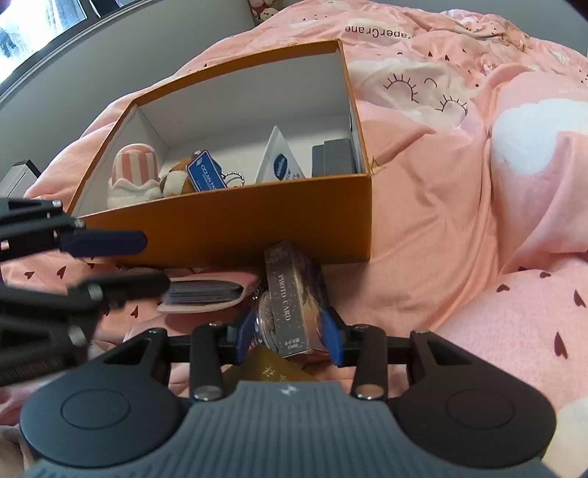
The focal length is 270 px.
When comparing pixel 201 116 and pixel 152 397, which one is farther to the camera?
pixel 201 116

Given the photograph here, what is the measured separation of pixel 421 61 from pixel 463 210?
30.2cm

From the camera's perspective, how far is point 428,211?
237 mm

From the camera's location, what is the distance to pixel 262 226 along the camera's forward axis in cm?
19.8

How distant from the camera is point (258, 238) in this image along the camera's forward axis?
21.6 centimetres

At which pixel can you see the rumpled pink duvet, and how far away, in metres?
[459,206], 0.231 metres

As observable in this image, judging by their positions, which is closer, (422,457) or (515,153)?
(422,457)

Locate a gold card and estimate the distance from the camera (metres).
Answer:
(268, 370), 0.156 metres

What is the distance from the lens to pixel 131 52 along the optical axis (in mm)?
1071

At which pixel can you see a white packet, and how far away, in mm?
(279, 158), 188 mm

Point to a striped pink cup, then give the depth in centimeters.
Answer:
(134, 166), 25.6 centimeters

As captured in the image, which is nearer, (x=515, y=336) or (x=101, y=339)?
(x=515, y=336)

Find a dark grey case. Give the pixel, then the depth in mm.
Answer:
(336, 158), 210 mm

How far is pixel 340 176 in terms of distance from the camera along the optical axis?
14.8 centimetres

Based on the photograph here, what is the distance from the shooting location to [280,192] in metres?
0.162

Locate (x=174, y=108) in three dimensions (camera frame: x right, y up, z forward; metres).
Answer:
(-0.164, 0.201, 0.334)

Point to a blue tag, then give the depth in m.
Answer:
[200,173], 0.281 m

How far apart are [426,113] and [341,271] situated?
285 millimetres

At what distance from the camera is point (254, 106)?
1.107ft

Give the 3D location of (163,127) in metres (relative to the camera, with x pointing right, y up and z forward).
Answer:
(-0.195, 0.187, 0.367)

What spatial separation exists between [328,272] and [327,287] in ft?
0.056

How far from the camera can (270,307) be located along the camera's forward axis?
0.195 meters

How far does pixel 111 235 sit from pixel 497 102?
49.2 cm
